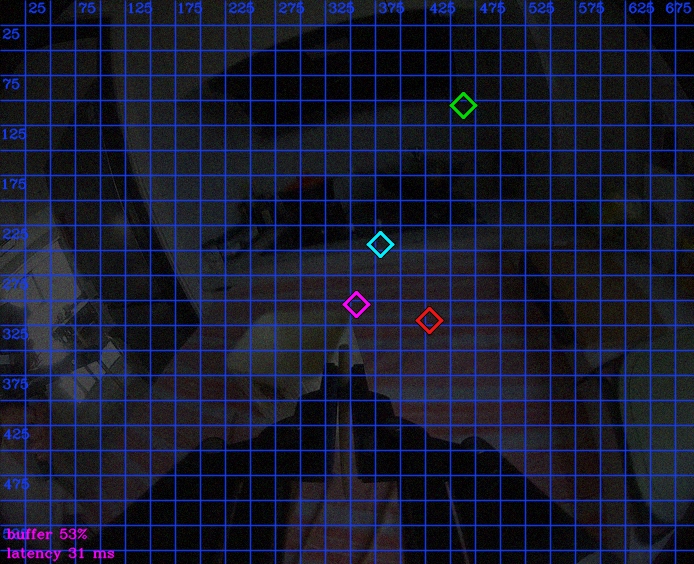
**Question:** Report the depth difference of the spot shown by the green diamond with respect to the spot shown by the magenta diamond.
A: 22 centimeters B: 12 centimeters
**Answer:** A: 22 centimeters

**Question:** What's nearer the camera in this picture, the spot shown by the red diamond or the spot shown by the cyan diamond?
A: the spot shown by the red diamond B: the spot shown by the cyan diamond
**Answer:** A: the spot shown by the red diamond

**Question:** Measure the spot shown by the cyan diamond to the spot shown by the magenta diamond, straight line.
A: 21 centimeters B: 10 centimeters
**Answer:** A: 21 centimeters

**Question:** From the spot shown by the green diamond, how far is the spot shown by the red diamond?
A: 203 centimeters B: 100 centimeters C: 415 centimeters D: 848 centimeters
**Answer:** B: 100 centimeters

